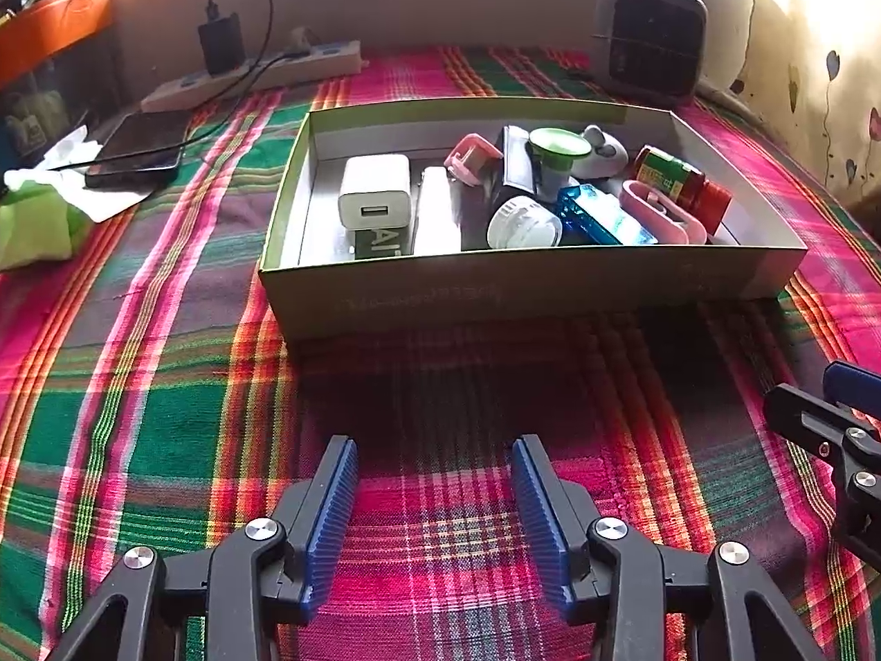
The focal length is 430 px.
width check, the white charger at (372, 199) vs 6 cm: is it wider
no

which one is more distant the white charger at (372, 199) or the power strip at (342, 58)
power strip

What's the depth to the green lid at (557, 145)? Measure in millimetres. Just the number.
192

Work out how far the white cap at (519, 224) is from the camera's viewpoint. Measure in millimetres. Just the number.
159

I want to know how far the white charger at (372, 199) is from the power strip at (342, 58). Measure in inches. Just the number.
11.7

